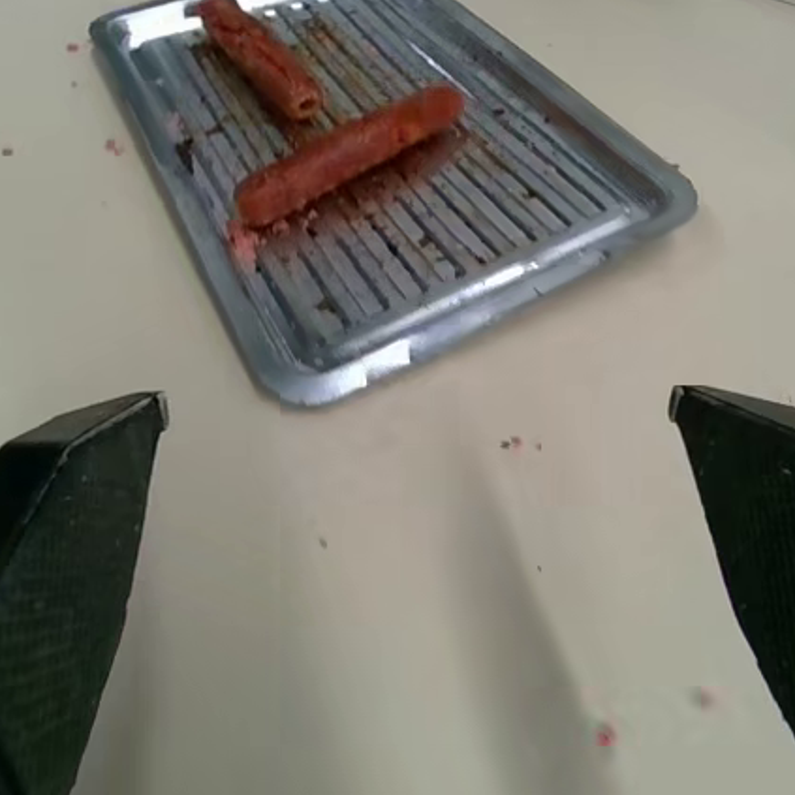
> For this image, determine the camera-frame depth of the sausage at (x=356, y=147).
24.8 cm.
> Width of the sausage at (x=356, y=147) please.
1.7 cm.
